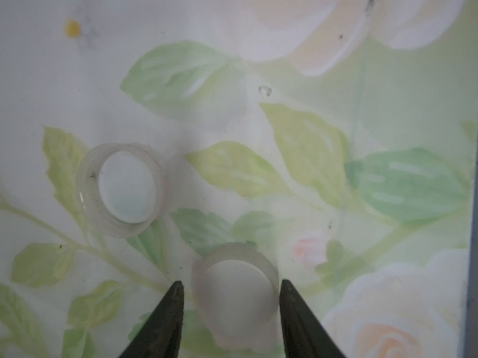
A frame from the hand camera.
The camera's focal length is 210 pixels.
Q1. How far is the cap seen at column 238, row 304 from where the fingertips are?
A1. 5 mm

